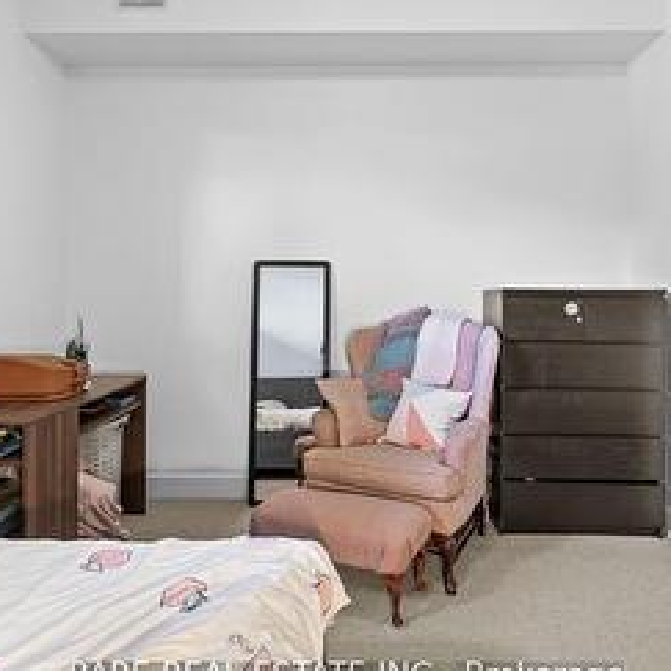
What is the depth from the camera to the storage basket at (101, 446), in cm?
360.9
